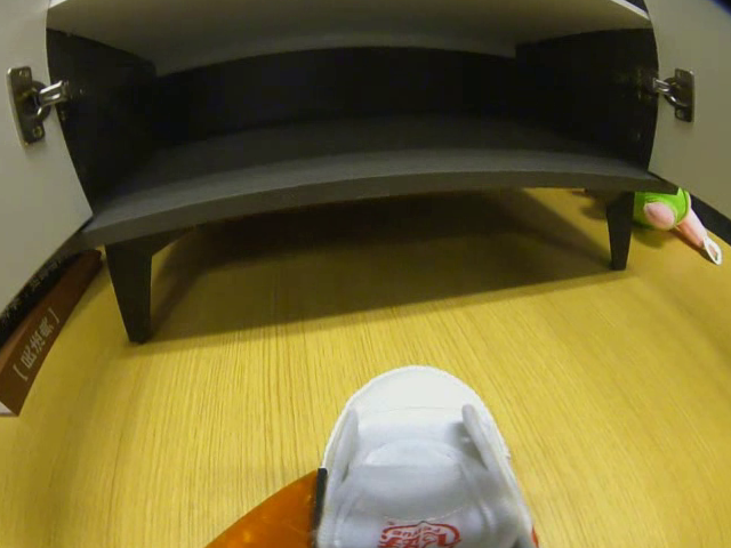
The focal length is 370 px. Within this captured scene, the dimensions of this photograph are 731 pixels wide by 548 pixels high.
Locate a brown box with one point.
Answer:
[27, 354]

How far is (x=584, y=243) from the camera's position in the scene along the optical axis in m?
0.354

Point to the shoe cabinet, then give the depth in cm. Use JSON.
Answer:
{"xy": [353, 188], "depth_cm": 21.1}

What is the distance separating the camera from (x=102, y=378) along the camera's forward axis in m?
0.238

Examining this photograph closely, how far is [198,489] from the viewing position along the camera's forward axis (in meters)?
0.161

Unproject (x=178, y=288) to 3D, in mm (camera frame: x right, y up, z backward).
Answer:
(-189, -12, -335)

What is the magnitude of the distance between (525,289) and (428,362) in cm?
12.5

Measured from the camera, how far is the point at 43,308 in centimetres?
27.9

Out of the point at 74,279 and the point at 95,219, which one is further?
the point at 74,279

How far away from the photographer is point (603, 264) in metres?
0.320

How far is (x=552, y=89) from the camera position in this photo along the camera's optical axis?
0.327 meters

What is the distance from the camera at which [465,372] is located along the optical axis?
0.221 metres

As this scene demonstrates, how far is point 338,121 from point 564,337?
0.333 m

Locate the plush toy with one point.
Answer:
[673,214]

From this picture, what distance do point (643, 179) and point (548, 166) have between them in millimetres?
96

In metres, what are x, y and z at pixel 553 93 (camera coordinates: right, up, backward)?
(0.213, 0.243, -0.329)

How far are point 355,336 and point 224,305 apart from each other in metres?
0.128

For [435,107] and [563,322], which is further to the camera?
[435,107]

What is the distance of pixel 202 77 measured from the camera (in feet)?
1.133

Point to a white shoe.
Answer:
(410, 440)
